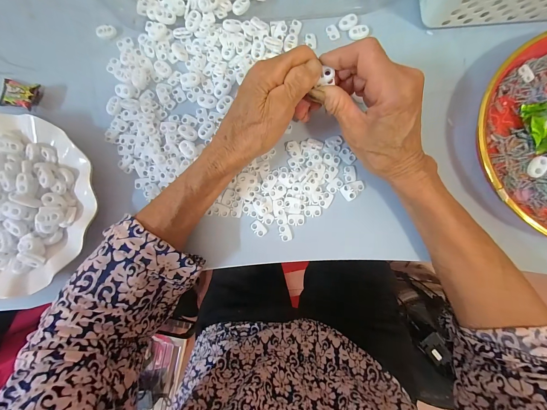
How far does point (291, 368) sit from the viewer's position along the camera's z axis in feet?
1.011

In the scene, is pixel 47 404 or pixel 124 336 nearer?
pixel 47 404

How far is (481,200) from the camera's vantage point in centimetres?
26.3

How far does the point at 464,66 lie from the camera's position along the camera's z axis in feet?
0.901

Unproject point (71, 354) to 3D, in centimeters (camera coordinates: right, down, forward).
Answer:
(-15.7, 11.7, 18.9)

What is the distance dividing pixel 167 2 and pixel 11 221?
28.5 centimetres

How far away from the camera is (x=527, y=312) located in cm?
20.7

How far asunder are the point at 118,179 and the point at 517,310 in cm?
40.4

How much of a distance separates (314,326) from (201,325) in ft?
0.701

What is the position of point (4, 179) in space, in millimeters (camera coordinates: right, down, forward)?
(-271, -26, 245)

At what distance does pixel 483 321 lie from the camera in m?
0.219

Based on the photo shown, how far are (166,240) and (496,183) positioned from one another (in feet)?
1.044

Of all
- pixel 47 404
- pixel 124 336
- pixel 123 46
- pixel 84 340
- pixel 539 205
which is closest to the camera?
pixel 47 404

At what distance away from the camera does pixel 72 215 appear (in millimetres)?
250

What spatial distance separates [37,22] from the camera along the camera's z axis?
28.4cm

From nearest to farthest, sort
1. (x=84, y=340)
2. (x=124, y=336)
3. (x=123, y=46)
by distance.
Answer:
(x=84, y=340)
(x=124, y=336)
(x=123, y=46)

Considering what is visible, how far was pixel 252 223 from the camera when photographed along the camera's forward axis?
268 millimetres

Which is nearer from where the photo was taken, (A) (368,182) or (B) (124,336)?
(B) (124,336)

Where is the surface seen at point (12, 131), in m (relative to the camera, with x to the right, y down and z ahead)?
(-0.277, -0.078, 0.257)

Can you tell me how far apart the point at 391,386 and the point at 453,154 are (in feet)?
0.920

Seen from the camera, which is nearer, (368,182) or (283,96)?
(283,96)

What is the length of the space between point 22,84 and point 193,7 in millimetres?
212

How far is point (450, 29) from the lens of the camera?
0.281m
